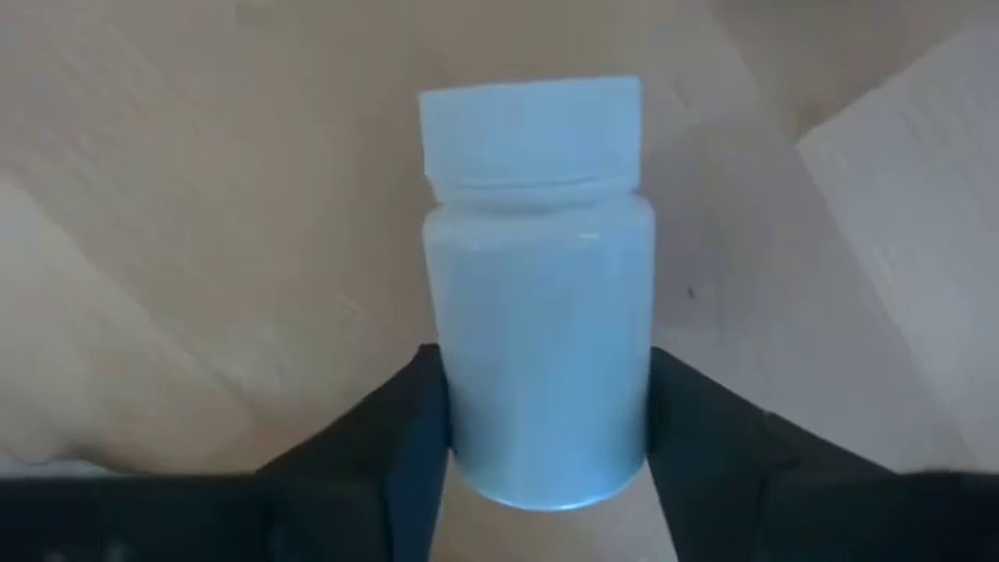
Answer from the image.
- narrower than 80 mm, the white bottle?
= Yes
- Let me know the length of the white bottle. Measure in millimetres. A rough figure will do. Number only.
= 71
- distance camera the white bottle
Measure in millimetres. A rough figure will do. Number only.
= 78
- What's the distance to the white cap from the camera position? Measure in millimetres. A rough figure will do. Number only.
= 74
